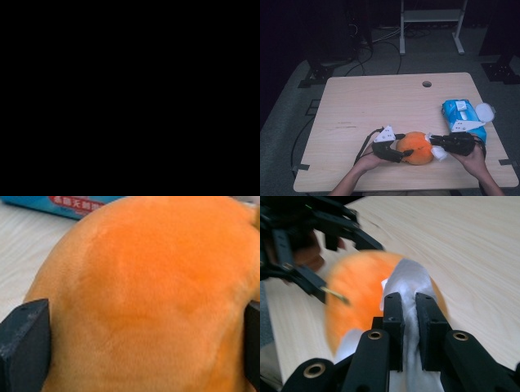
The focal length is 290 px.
Operator: Which one's nearer, point (24, 241) or point (166, 237)?
Robot: point (166, 237)
Operator: Can you tell how far point (42, 341) is from the camera? A rough figure will do.
Robot: 3 inches
Operator: how far is it point (221, 220) to point (42, 341)
A rough figure will do.
Robot: 3 inches
Operator: Between point (241, 287) and point (24, 241), what's the distance? A rough figure will do.
Robot: 9 inches
Operator: Using depth, how far is point (166, 237) from point (169, 387)? A rough figure will do.
Robot: 2 inches
